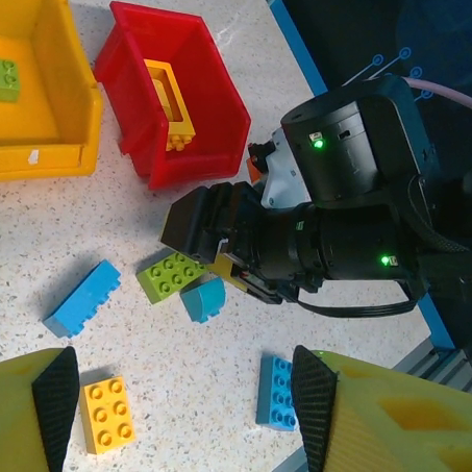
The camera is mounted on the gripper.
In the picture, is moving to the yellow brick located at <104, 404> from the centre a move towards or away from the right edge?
away from
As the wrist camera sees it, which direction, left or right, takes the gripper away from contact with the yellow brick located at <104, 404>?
right
